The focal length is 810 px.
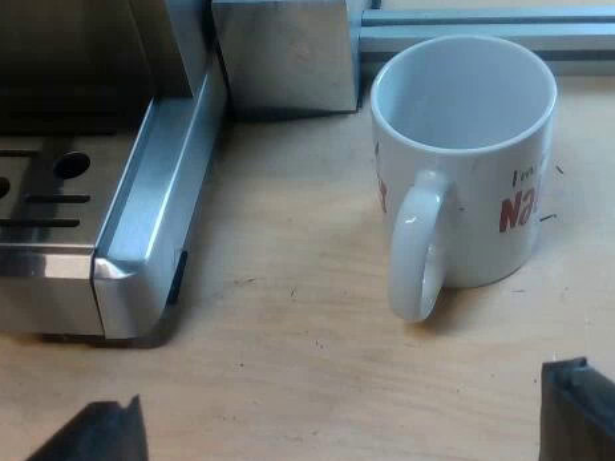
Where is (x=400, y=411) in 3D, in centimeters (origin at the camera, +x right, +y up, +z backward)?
(4.2, -8.3, -36.7)

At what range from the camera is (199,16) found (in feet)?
1.523

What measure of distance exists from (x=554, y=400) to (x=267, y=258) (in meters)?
0.336

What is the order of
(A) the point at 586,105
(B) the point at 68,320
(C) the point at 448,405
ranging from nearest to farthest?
(C) the point at 448,405, (B) the point at 68,320, (A) the point at 586,105

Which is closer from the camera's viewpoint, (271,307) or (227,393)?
(227,393)

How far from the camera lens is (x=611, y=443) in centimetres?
8.9

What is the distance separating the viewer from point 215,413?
378 millimetres

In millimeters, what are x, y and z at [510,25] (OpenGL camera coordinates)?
(124, 125, -501)

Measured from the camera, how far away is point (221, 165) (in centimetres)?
49.0

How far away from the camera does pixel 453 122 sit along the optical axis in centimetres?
41.5

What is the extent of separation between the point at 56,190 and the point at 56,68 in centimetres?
8.2

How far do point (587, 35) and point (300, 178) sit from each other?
18.8 centimetres

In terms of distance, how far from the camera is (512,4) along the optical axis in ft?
1.838

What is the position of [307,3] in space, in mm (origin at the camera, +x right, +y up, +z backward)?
(0, 124, -450)

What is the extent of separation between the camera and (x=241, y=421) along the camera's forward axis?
1.226ft

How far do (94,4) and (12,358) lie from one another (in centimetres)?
18.4

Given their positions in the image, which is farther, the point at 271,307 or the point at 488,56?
the point at 271,307

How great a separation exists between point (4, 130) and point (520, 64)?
27.0cm

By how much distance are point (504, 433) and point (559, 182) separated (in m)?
0.158

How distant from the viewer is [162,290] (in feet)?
1.301

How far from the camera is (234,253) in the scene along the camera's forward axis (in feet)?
1.452

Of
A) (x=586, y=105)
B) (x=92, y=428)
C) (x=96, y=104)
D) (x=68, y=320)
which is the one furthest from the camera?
(x=586, y=105)

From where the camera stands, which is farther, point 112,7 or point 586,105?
point 586,105
